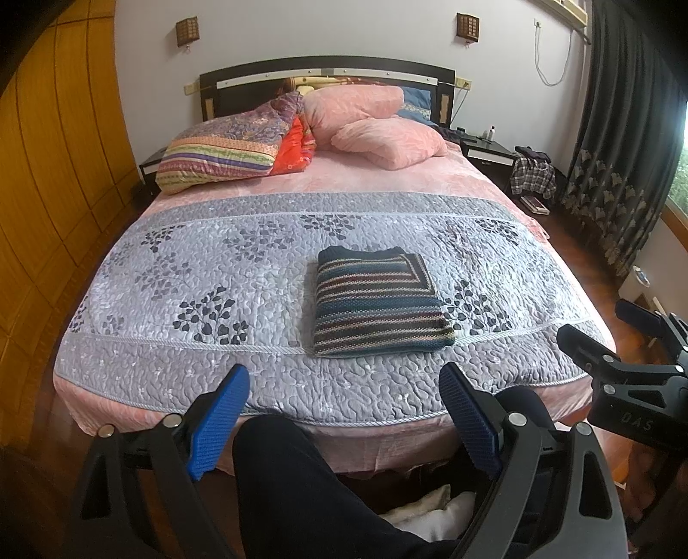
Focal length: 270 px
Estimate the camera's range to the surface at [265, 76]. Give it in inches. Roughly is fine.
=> 50
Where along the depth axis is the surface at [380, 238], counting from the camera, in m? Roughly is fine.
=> 0.72
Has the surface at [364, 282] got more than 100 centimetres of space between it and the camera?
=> No.
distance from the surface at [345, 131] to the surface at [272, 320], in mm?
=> 916
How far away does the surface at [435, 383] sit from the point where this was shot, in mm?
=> 428
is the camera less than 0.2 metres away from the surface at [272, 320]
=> No.
